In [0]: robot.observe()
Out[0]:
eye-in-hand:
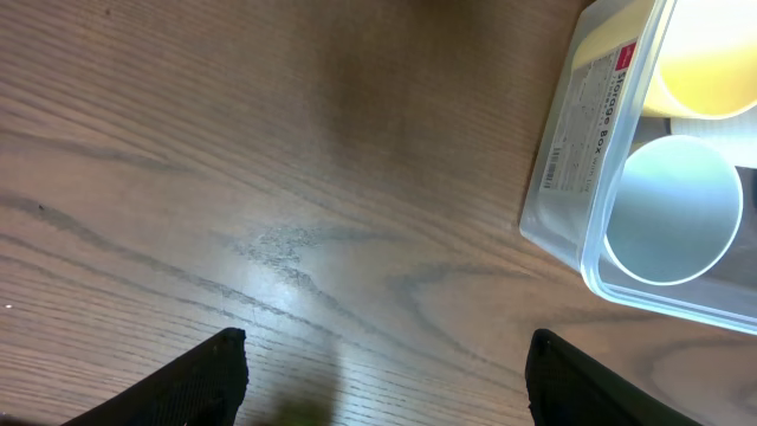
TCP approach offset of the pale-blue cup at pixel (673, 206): 13.0 cm
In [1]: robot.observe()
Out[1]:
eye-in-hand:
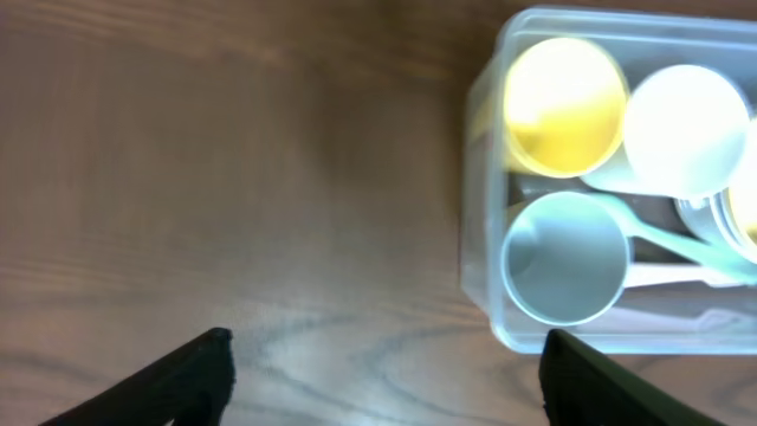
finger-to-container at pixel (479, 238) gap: 14.4 cm
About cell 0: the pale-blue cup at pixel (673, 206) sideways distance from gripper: right by 17.0 cm
